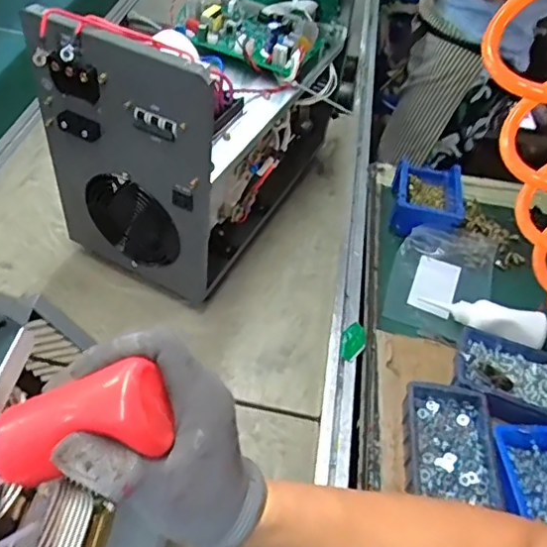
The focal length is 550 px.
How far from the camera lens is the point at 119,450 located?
0.835ft

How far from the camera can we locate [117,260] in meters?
0.786

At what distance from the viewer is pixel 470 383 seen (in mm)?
717

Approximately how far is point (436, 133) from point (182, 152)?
0.903 m

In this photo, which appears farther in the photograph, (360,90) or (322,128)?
(360,90)

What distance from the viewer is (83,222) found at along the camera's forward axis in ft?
2.513

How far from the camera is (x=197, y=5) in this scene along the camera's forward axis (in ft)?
2.616

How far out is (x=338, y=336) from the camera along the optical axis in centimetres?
81.0

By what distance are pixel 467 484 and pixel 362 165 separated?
24.29 inches

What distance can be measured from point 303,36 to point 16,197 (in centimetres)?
54.5

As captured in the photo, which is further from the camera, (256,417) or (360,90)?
(360,90)

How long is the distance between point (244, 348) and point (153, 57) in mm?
407

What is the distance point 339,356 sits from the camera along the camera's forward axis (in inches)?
31.13

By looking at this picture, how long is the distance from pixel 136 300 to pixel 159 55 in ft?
1.247

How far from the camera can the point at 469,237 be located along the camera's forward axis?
0.905 m

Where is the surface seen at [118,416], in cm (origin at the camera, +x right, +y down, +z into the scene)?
(-7.1, 6.5, 25.5)

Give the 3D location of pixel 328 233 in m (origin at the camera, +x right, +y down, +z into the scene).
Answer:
(0.092, -0.068, 0.930)

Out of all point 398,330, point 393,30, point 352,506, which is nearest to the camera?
point 352,506

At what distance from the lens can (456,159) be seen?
142.4 centimetres

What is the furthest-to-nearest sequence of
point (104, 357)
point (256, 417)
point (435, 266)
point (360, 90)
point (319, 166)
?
point (360, 90) > point (319, 166) > point (435, 266) > point (256, 417) > point (104, 357)

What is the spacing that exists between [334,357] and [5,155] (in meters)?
0.671

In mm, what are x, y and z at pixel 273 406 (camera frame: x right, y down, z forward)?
(0, 171, 727)

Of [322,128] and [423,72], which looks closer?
[322,128]
